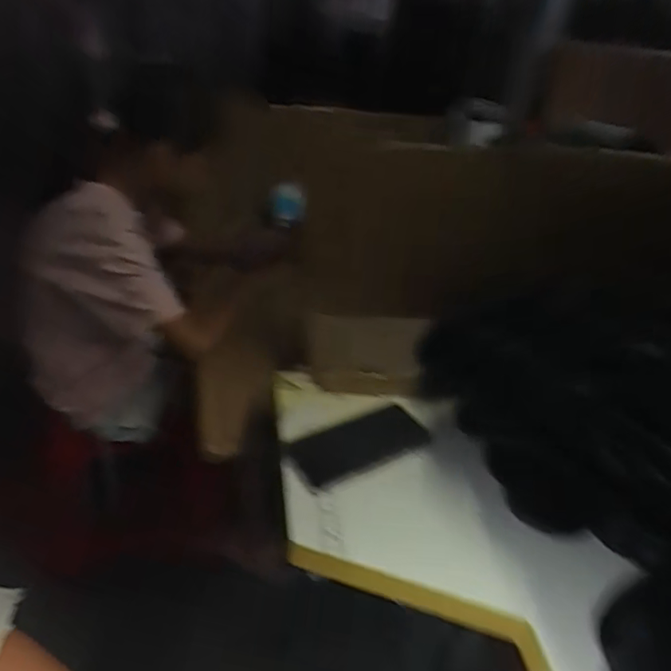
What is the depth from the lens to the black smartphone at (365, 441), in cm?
61.0
